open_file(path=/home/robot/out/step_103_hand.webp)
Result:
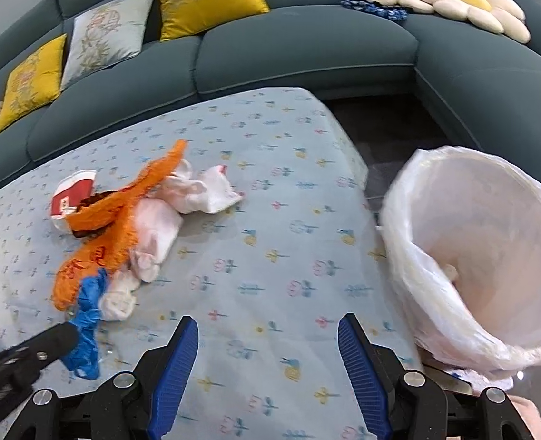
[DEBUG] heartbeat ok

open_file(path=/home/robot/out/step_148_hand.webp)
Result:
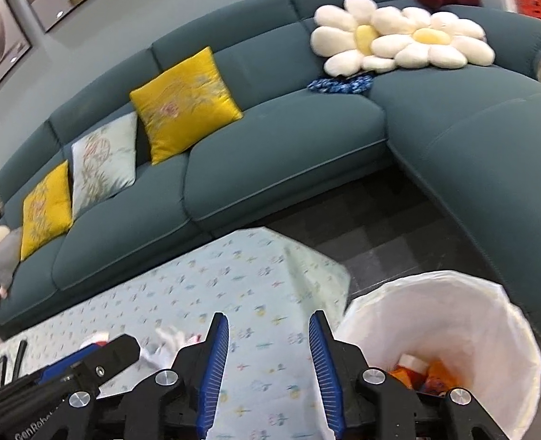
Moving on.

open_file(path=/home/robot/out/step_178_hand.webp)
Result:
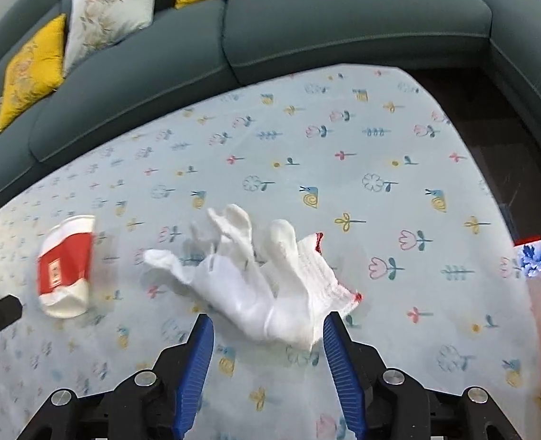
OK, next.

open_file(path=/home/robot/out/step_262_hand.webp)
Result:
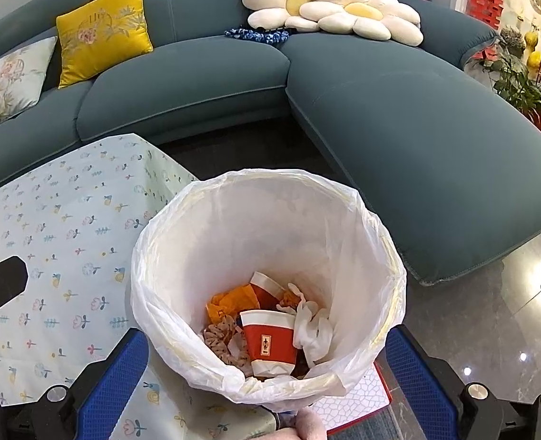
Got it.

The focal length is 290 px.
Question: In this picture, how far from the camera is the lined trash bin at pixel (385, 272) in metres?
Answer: approximately 0.269 metres

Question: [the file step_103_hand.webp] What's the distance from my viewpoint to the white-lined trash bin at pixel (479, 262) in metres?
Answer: approximately 0.371 metres

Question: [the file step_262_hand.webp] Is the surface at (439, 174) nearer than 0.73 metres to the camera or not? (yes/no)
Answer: yes

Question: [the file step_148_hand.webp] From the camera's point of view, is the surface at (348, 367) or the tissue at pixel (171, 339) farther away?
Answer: the tissue at pixel (171, 339)

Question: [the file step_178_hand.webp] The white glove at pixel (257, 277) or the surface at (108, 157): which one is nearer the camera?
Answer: the white glove at pixel (257, 277)

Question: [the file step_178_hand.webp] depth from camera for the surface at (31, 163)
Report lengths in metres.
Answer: approximately 0.739 metres

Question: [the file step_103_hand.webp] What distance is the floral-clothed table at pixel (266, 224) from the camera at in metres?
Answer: approximately 0.307 metres

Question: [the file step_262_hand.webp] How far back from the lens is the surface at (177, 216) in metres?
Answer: approximately 0.302 metres

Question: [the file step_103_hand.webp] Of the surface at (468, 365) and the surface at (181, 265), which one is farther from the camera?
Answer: the surface at (181, 265)

